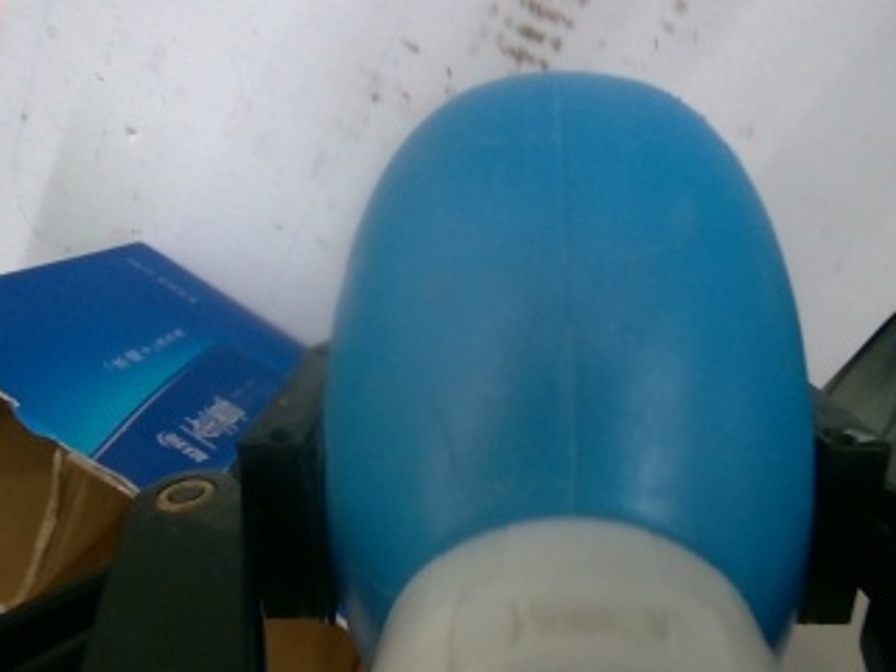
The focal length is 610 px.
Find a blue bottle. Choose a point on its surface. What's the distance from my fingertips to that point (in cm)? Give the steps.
Where the fingertips would meet: at (525, 377), depth: about 11.4 cm
Blue bottle: at (569, 401), depth: about 6.7 cm
Forward = object depth - fingertip depth = 6.7 - 11.4 = -4.7 cm
Right of the fingertips: about 0.1 cm
Down from the fingertips: about 0.0 cm
Straight-line distance = sqrt(forward^2 + right^2 + down^2) = sqrt((-4.7)^2 + 0.1^2 + 0.0^2) = 4.7 cm
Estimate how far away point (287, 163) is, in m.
0.34
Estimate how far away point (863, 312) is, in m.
0.32
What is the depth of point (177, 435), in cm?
26.3
